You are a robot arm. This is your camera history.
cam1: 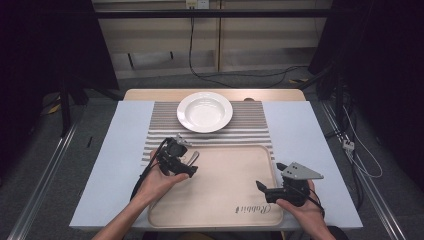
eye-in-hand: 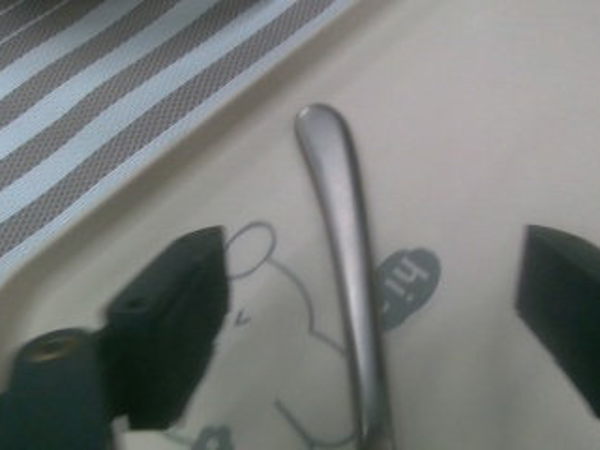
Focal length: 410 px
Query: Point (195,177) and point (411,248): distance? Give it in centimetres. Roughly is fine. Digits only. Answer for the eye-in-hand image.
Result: 8
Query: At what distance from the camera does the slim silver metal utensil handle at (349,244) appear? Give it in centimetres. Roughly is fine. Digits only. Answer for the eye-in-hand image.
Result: 13
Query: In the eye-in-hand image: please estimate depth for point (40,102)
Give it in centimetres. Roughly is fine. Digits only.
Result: 16
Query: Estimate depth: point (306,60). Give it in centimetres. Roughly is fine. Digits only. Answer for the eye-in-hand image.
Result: 15
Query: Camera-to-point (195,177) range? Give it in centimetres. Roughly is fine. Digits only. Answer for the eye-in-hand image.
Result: 14
